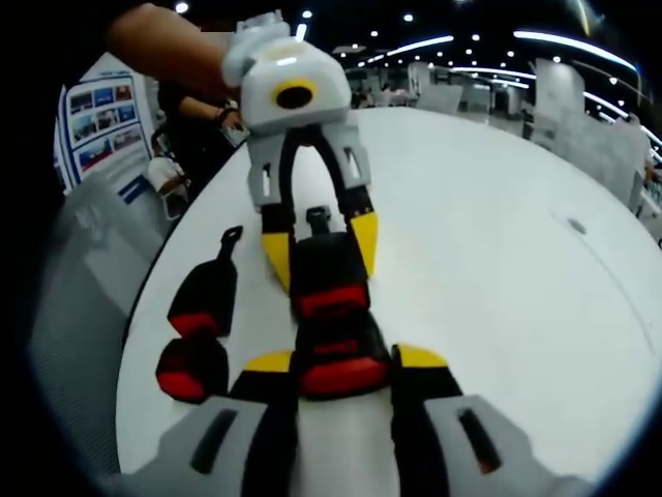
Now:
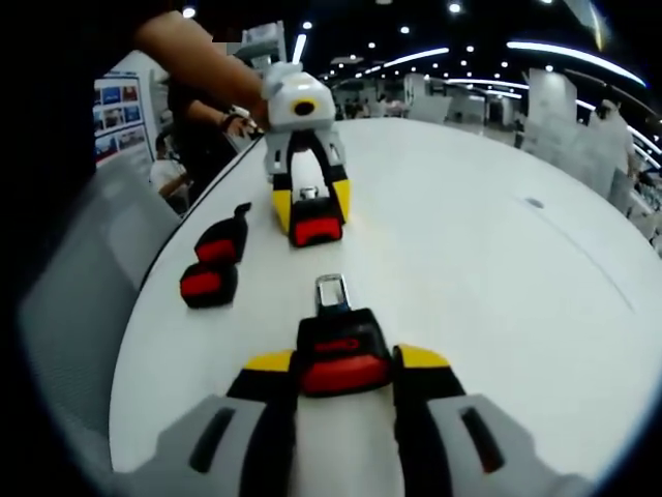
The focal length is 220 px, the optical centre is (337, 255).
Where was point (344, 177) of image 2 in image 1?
[368, 207]
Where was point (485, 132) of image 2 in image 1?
[491, 120]
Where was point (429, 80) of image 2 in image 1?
[434, 68]
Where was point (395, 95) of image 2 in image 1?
[399, 84]
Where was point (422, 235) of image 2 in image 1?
[469, 293]
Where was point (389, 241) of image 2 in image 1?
[429, 307]
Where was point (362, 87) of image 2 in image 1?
[365, 76]
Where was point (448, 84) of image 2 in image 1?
[453, 72]
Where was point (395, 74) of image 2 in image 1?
[399, 62]
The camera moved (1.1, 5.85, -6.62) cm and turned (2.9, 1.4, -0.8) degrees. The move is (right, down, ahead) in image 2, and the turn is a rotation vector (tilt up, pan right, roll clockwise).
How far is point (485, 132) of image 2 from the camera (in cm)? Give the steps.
Same point in image 1: (491, 120)
Lens distortion: too large to triangulate
Estimated depth ~ 362.0 cm
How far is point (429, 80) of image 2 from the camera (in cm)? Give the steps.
Same point in image 1: (434, 68)
Lens distortion: too large to triangulate
Estimated depth ~ 387.4 cm
